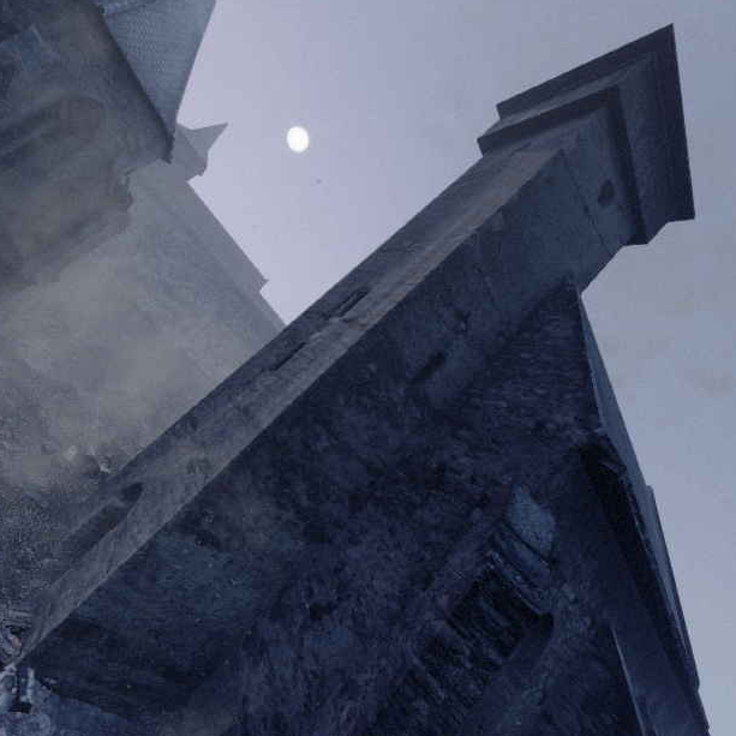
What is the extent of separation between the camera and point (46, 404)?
32.6 ft

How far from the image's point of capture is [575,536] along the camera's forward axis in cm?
610

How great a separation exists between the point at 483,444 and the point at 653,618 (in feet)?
19.9

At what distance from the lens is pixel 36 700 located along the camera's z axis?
15.4 ft

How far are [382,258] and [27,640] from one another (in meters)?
8.63

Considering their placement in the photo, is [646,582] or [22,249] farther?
[22,249]

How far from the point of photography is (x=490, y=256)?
733cm

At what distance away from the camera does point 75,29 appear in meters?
8.27

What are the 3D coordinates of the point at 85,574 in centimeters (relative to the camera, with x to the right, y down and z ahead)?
(-400, 292, 543)

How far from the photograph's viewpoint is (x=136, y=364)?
22399 millimetres

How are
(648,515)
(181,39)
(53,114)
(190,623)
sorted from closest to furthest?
(190,623) < (53,114) < (181,39) < (648,515)

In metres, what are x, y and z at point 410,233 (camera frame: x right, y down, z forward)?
(1.00, -3.20, 9.15)

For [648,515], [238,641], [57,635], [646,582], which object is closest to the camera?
[57,635]

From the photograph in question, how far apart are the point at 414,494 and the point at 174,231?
1066 inches

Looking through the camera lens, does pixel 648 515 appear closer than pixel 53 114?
No

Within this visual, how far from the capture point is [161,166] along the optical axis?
35428 mm

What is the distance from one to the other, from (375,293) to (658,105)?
26.1 feet

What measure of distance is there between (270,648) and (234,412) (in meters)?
3.73

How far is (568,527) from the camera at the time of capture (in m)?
5.94

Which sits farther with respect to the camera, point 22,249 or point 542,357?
point 22,249

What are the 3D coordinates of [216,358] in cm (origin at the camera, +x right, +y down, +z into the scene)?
(-1002, -64, 2542)

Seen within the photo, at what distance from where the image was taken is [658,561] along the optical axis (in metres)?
12.1

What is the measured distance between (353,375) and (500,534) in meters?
3.15
